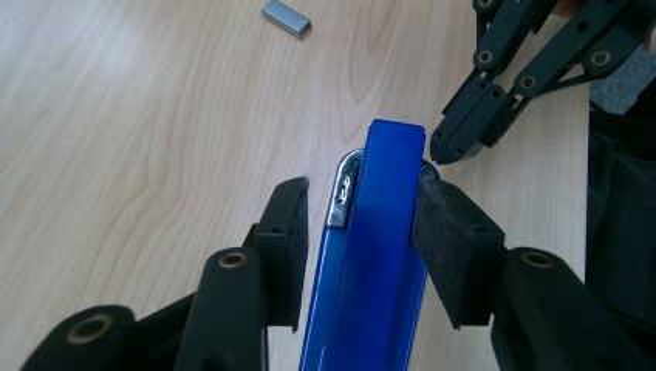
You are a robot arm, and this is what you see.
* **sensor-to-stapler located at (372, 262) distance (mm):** 115
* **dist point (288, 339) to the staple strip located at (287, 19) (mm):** 199
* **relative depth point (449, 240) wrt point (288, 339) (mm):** -93
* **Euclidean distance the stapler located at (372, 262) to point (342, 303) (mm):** 18
